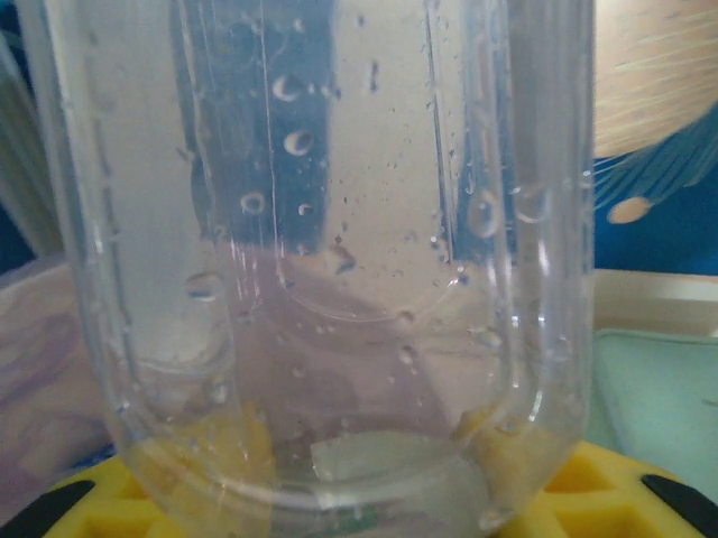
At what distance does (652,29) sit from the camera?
0.326 m

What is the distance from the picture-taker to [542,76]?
9.60 inches

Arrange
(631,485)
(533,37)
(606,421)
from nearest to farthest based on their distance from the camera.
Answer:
(631,485) < (533,37) < (606,421)

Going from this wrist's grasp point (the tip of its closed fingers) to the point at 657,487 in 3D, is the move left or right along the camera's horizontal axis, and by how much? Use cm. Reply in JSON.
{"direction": "right", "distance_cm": 3.9}

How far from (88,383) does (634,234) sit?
0.523 meters

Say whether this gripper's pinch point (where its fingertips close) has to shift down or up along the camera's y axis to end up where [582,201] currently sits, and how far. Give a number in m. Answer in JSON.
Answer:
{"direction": "up", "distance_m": 0.103}

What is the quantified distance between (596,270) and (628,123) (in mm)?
192

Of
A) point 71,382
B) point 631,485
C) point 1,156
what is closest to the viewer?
point 631,485

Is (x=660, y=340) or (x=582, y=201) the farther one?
(x=660, y=340)

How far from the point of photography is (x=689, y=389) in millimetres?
458

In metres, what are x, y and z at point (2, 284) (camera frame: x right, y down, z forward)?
(-0.178, 0.008, 0.218)

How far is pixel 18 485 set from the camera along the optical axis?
0.855 ft

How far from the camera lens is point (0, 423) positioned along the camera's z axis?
0.239m

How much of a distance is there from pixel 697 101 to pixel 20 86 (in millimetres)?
557

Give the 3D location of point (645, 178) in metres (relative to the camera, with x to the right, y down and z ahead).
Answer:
(0.277, -0.087, 0.423)

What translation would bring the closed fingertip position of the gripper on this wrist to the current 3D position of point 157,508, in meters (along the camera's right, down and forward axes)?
(-0.029, -0.002, -0.035)

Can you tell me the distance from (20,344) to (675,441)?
1.752ft

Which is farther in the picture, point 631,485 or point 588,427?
point 588,427

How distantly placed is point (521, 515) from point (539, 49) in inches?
9.63

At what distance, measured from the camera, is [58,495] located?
6.0 centimetres

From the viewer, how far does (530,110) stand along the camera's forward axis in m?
0.253

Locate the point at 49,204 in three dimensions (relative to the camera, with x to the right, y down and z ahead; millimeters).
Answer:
(-301, -62, 424)

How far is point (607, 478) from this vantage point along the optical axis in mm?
63

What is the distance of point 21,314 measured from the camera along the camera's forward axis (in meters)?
0.226

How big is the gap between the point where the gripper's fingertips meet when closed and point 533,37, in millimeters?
227

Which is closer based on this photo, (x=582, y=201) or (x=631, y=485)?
(x=631, y=485)

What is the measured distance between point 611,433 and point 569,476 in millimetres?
444
